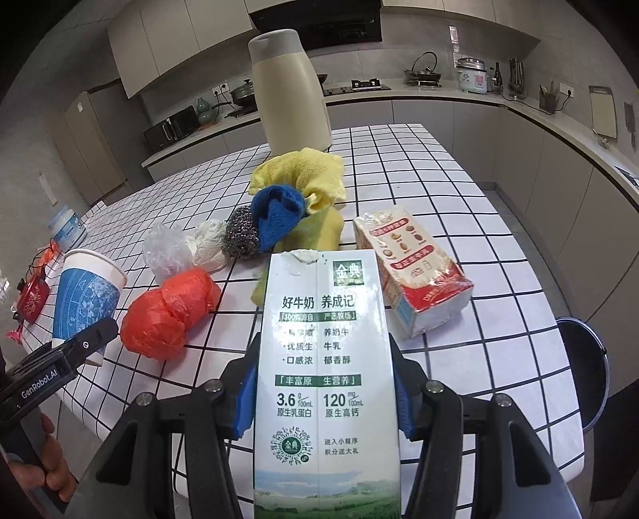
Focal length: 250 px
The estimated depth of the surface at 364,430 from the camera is 7.3 cm.
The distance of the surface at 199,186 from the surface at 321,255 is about 48.7 cm.
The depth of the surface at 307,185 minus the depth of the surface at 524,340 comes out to 13.8 cm.
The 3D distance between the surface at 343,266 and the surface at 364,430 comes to 7.1 cm.
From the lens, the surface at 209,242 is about 25.0 cm away.
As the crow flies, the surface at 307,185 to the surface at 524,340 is 27.0 cm.
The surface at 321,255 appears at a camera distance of 11.6 cm.
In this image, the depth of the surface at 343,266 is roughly 11.2 cm.
